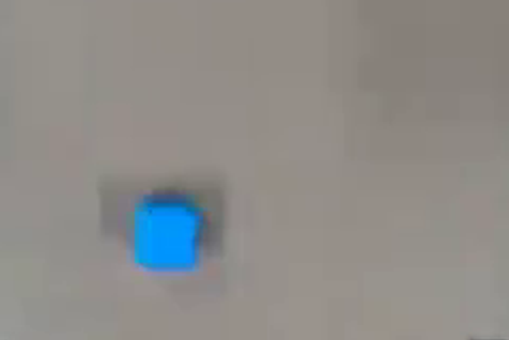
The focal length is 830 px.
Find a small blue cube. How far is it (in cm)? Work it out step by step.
Location: (167, 227)
Endpoints: (167, 193), (167, 270)
Span in pixels = 270 - 193 = 77 px
True span ≈ 2.9 cm
Depth = focal length × true span / span in pixels = 830 × 2.9 / 77 = 31.3 cm
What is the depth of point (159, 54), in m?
0.32
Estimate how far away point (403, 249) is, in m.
0.32
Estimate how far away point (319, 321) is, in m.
0.32
